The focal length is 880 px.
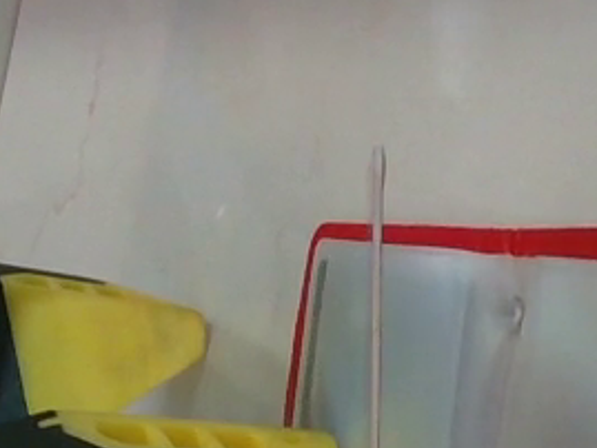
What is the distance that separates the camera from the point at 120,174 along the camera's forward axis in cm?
37.6

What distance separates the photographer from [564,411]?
0.494ft

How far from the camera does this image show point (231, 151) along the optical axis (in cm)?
28.8

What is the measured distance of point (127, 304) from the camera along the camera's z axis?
0.27m

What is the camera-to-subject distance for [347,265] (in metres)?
0.22

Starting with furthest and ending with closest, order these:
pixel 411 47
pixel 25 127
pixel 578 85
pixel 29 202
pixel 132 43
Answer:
pixel 25 127 > pixel 29 202 > pixel 132 43 > pixel 411 47 > pixel 578 85

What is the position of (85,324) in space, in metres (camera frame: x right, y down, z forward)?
(-0.063, 0.030, 0.264)

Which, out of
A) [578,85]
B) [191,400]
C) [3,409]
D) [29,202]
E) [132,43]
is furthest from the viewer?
[29,202]

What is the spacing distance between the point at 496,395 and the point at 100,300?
0.14 m

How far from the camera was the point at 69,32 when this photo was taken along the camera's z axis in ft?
1.59

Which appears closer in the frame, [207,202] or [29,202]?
[207,202]

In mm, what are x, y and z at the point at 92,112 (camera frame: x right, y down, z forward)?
(-98, -53, 425)

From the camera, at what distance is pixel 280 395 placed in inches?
9.35

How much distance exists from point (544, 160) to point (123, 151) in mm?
243

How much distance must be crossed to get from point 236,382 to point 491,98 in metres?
0.12

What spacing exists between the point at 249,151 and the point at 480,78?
10.4 cm

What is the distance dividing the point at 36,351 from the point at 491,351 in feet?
0.48

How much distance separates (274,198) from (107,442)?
11.5 cm

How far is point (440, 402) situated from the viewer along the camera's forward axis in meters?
0.18

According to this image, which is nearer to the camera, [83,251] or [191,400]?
[191,400]

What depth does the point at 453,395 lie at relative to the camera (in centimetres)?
17.3

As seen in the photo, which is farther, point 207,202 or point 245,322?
point 207,202

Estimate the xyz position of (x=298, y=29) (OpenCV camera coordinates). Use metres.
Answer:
(0.000, -0.058, 0.263)
